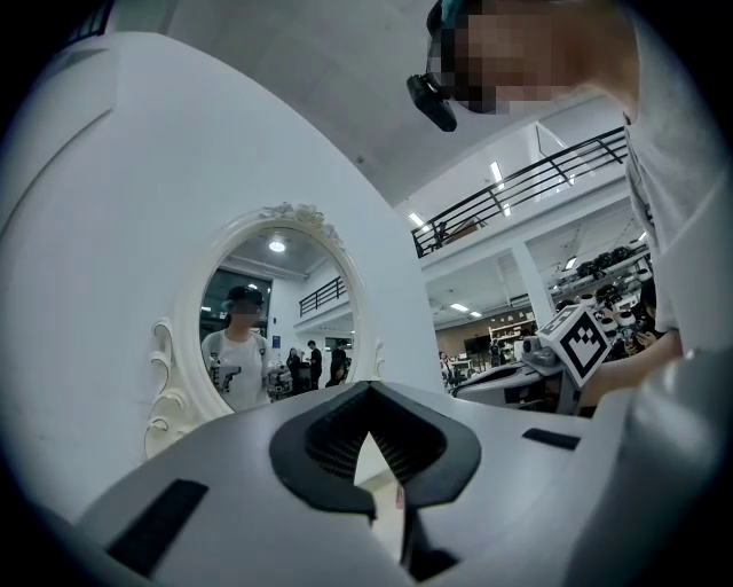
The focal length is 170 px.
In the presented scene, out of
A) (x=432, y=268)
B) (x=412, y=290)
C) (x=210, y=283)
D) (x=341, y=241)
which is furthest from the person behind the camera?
(x=432, y=268)

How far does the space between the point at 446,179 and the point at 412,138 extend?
127.9cm

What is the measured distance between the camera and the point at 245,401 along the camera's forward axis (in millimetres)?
296

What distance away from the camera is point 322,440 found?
60 mm

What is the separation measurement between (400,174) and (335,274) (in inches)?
171.04

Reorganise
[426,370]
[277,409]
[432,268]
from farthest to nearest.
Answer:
[432,268], [426,370], [277,409]

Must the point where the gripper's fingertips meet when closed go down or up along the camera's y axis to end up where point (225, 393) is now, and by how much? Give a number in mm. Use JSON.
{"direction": "down", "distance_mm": 152}

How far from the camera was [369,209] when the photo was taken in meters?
0.943

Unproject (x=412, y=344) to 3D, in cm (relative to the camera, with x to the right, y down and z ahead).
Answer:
(22.3, 24.1, 79.6)

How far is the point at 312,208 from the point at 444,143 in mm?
4416

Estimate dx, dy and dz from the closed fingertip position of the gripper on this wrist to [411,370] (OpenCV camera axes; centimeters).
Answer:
(19.3, 28.6, 60.5)

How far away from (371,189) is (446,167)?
12.348ft

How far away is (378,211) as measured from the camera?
1.033 m

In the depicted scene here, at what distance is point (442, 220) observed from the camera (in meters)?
3.430

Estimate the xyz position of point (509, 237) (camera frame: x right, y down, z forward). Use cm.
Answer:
(225.2, -89.2, 220.4)

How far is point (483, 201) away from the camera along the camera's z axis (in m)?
2.709

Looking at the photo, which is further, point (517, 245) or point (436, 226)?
point (436, 226)

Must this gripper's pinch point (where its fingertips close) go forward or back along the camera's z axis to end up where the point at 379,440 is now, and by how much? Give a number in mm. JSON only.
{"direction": "back", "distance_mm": 24}

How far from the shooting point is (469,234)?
2641 mm

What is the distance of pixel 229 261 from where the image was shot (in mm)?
356

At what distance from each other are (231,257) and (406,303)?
75.8 centimetres

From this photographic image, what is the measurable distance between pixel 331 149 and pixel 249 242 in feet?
3.078

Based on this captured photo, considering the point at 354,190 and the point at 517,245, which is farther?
the point at 517,245

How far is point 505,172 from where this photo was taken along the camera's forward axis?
3.086 m

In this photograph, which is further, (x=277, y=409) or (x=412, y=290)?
(x=412, y=290)

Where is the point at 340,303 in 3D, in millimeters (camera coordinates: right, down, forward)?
(-91, 32, 608)

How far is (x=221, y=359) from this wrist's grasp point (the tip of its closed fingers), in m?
0.380
